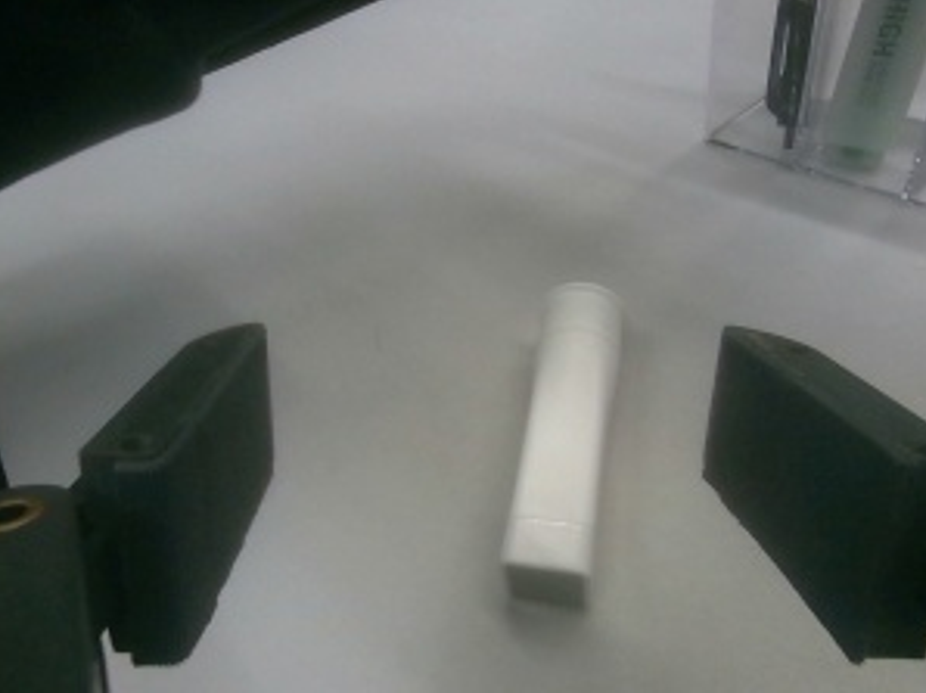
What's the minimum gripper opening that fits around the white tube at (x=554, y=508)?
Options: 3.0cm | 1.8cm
1.8cm
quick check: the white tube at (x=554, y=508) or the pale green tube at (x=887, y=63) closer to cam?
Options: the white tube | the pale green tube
the white tube
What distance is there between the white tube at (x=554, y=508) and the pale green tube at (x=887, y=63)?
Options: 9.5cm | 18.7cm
18.7cm
